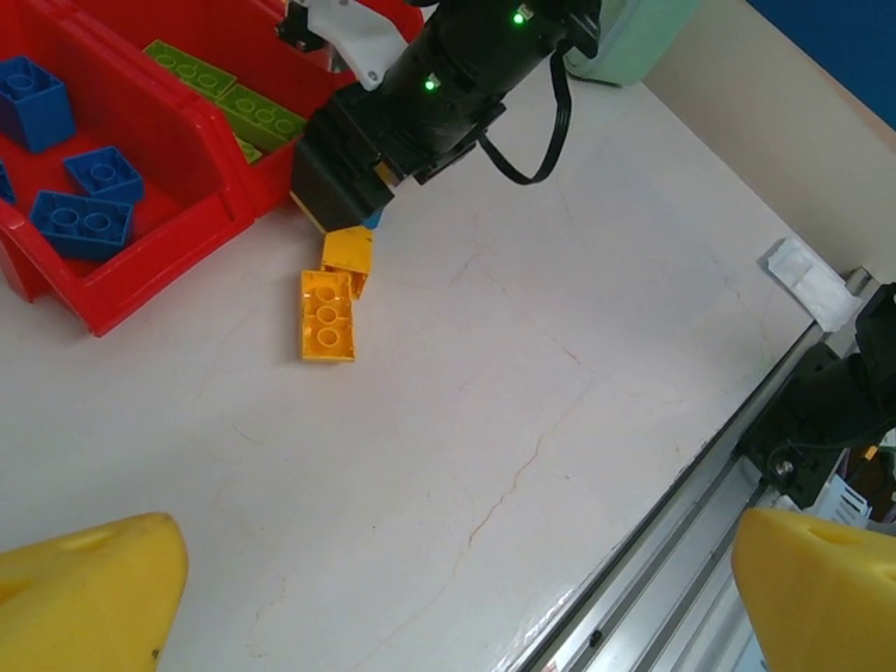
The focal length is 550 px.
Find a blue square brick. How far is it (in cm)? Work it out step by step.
Position in the image: (35, 108)
Edges: (37, 65), (37, 151)
Size in the image = 151 − 65 = 86 px
Actual size ≈ 5.1 cm
Distance = focal length × actual size ÷ size in the image = 550 × 5.1 ÷ 86 = 32.6 cm
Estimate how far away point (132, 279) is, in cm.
28.7
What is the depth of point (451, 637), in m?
0.292
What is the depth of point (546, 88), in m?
0.622
